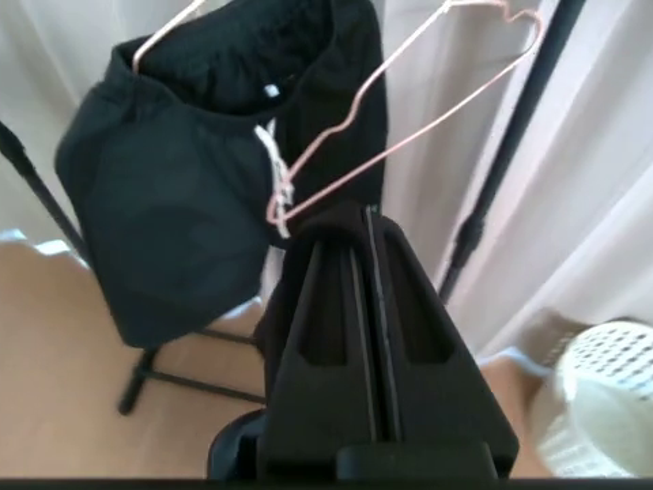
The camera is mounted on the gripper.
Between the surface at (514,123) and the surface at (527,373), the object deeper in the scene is the surface at (527,373).
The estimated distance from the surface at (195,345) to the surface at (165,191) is 1.013 metres.
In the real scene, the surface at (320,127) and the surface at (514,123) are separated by 0.237 metres, point to point.
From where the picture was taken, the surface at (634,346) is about 1.149 metres away.
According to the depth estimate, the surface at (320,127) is 0.582 metres from the camera.
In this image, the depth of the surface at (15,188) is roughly 1.308 metres.
